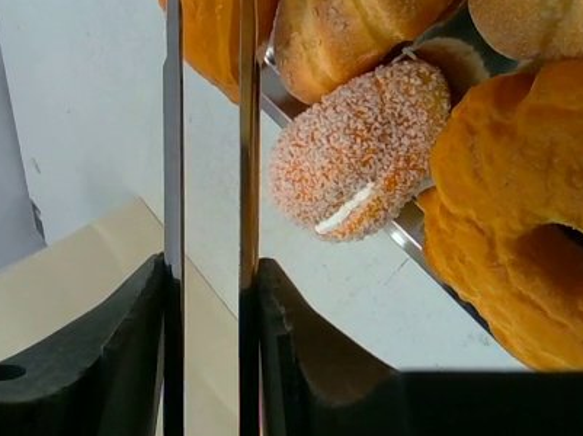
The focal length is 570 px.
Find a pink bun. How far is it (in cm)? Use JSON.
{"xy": [362, 151], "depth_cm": 23.0}
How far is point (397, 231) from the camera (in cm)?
29.9
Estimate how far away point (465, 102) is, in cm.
19.9
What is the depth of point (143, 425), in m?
0.10
